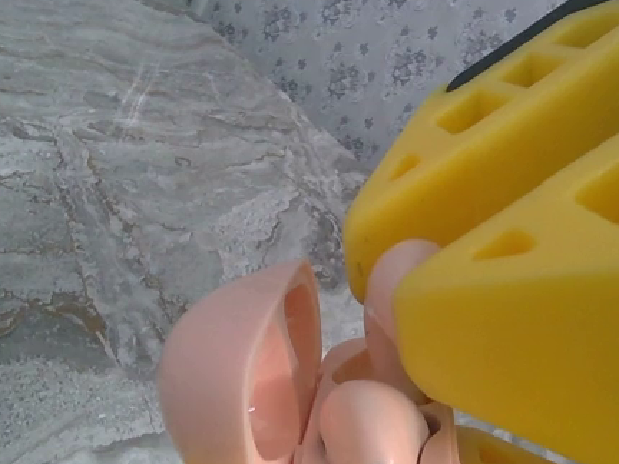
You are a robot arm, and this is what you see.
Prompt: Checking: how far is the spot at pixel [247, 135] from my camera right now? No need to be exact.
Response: Approx. 21 inches.

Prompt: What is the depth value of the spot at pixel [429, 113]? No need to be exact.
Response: Approx. 4 inches.

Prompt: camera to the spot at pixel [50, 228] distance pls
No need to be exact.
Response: Approx. 13 inches.

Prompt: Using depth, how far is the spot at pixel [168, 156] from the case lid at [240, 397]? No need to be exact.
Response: Approx. 16 inches.

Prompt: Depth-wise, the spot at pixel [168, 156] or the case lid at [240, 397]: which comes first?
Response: The case lid at [240, 397].

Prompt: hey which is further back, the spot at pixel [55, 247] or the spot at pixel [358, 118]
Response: The spot at pixel [358, 118].

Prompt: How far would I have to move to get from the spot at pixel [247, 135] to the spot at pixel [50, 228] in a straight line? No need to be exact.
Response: Approx. 9 inches.

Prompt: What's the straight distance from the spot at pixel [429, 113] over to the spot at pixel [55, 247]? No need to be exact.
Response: Approx. 11 inches.

